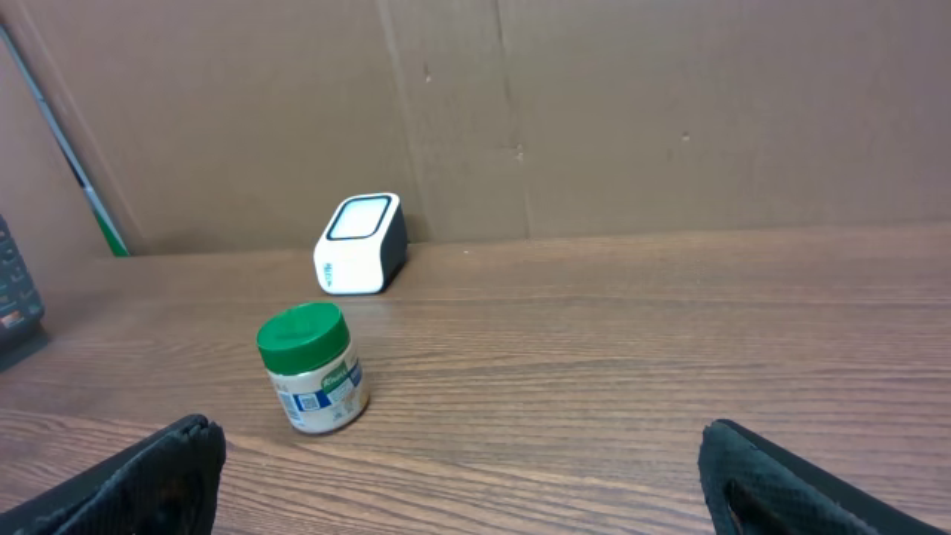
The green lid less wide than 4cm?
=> No
